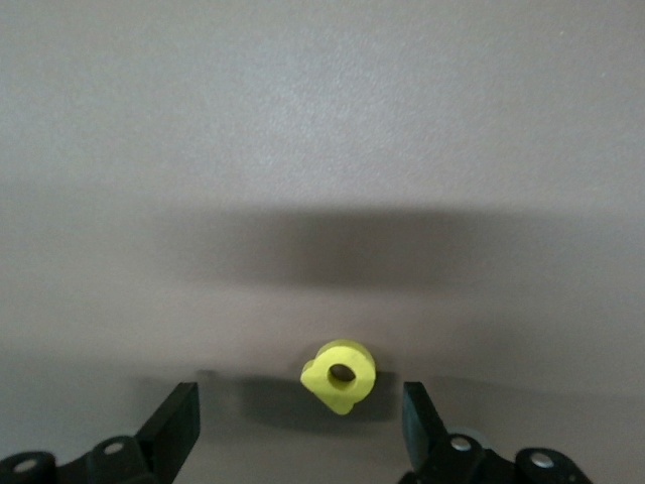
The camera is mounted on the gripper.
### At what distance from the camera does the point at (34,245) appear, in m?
0.154 m

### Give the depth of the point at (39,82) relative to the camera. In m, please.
0.143 m

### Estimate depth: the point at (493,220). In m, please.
0.140 m

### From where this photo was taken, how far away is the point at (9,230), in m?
0.154 m

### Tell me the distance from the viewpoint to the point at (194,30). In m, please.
0.136 m

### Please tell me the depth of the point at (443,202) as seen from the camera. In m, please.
0.140 m

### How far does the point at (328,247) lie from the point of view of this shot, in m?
0.146 m

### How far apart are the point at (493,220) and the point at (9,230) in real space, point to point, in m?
0.186 m

